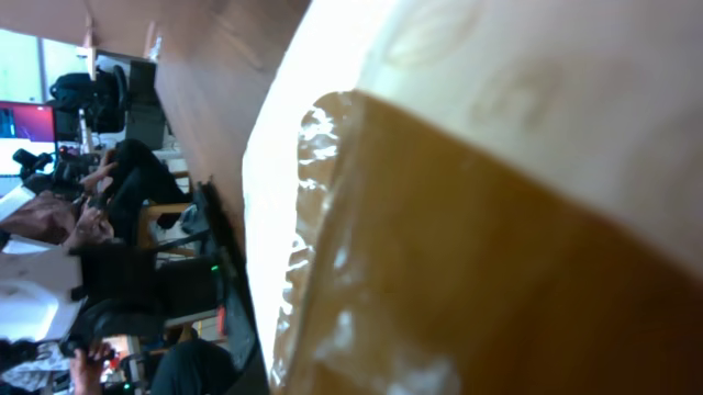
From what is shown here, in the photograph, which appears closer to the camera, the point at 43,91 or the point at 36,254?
the point at 36,254

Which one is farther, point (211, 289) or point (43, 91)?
point (43, 91)

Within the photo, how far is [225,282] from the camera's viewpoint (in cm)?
40.4

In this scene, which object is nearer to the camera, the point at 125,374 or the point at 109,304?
the point at 109,304

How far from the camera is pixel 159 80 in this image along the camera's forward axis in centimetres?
74.2

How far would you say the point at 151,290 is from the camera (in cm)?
35.4

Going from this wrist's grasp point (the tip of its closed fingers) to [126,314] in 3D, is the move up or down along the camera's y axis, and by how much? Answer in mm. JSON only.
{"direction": "down", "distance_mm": 78}

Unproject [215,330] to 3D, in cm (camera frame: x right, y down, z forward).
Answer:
(-15.5, 15.8, 41.6)

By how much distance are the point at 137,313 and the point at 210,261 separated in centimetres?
8.8

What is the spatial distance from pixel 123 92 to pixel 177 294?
337.3 cm

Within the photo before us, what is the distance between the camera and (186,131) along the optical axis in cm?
59.4

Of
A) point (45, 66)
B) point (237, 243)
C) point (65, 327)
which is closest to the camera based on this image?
point (65, 327)

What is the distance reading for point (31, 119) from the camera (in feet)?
7.287

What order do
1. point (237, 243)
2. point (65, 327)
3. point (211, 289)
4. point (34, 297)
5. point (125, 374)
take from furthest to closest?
point (125, 374) > point (237, 243) > point (211, 289) > point (65, 327) > point (34, 297)

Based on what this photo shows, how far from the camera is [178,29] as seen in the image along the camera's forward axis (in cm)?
62.1

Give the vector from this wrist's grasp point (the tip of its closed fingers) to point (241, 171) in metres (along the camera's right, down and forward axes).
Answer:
(-0.126, -0.064, 0.325)

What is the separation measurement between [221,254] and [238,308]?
0.230 feet

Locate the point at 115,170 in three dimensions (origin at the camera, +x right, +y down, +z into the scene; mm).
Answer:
(-1239, -136, 1885)

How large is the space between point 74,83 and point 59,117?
756 millimetres

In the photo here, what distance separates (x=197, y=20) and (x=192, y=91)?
0.106 metres

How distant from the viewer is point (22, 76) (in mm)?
2988

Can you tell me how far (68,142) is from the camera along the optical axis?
236.8 centimetres

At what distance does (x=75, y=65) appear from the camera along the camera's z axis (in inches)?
123.19

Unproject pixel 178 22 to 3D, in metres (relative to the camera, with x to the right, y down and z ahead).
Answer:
(-0.298, -0.305, 0.620)

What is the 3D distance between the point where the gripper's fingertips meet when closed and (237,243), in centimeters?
36.7

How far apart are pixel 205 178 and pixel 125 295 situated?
22.1cm
